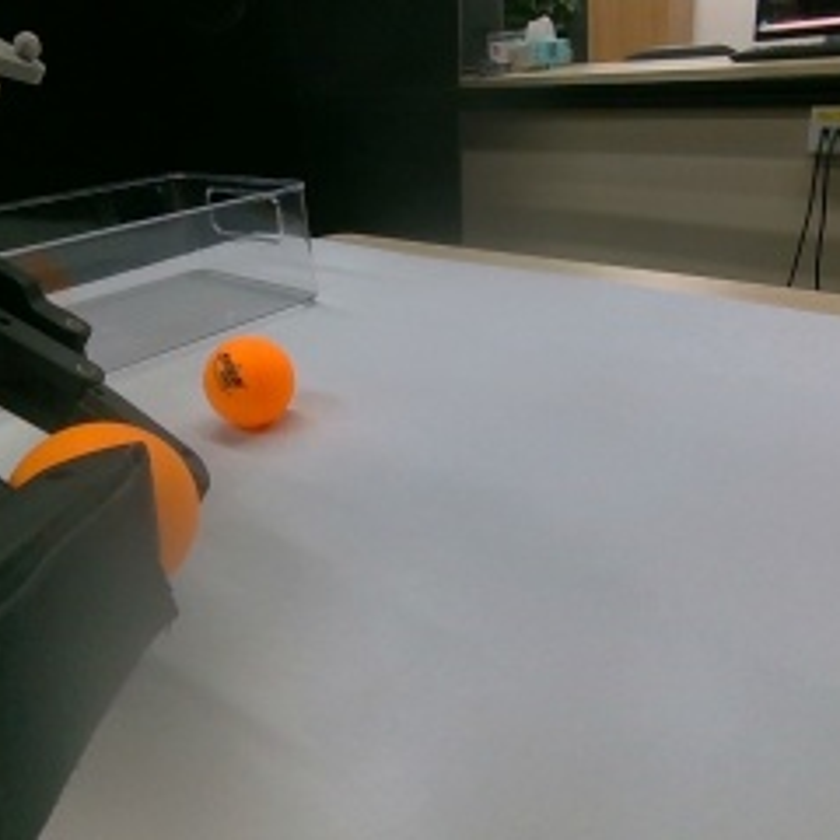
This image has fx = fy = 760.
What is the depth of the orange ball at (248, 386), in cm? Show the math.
Actual size ≈ 4.0 cm
Opposite edges: (248, 337), (248, 428)
Apparent size = 428 − 337 = 91 px
Distance from the camera = focal length × actual size / apparent size = 760 × 4.0 / 91 = 33.4 cm
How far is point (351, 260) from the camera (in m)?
0.594
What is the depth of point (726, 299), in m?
0.451
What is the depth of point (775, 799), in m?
0.160
